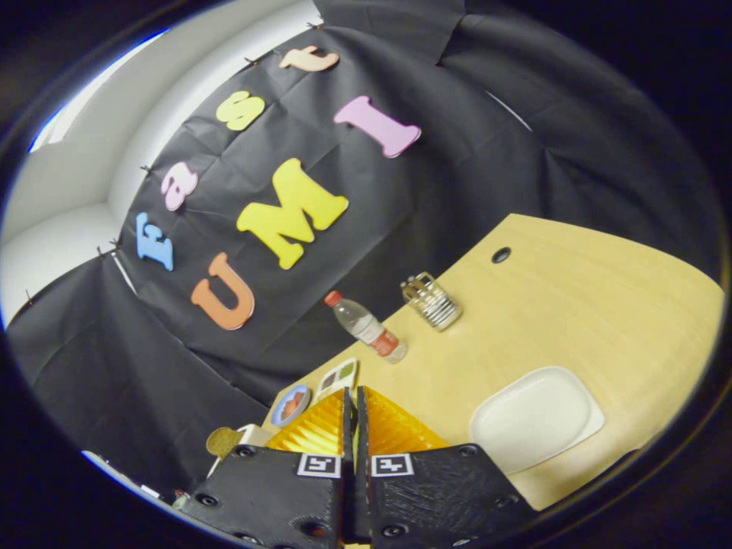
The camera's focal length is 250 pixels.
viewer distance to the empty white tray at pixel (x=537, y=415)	0.180 metres
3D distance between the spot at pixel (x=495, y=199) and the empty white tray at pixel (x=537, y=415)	0.811 metres
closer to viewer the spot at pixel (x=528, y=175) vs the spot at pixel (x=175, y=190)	The spot at pixel (x=528, y=175)
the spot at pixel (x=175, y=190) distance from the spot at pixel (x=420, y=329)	1.251 metres
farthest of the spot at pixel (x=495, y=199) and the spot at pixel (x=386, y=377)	The spot at pixel (x=495, y=199)
